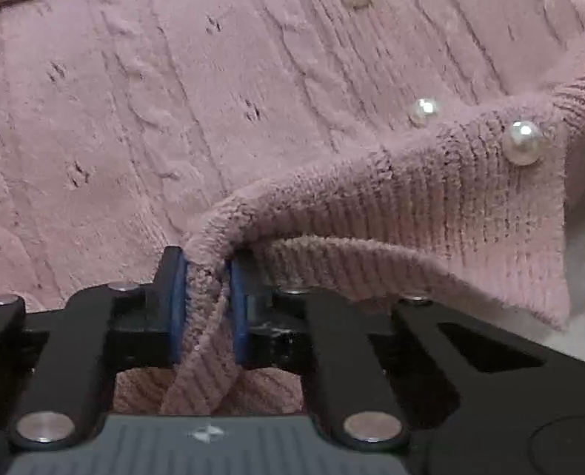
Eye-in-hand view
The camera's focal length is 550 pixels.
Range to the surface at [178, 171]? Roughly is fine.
19 cm.
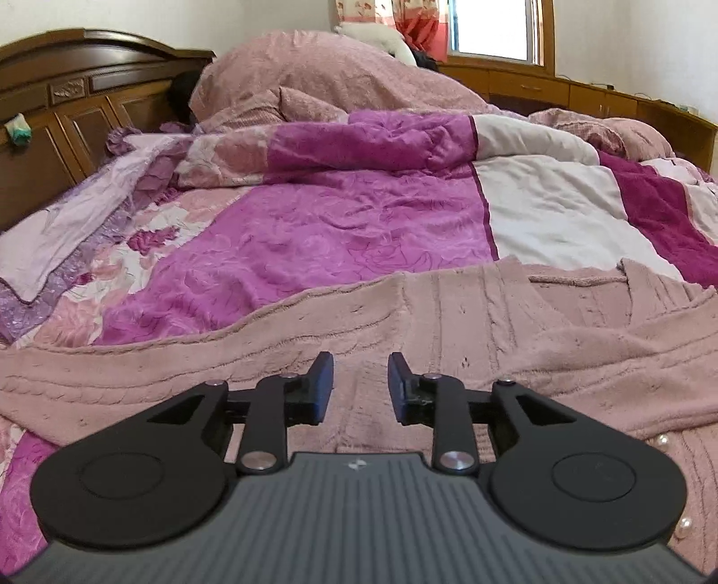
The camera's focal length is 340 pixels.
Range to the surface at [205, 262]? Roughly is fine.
38 cm.
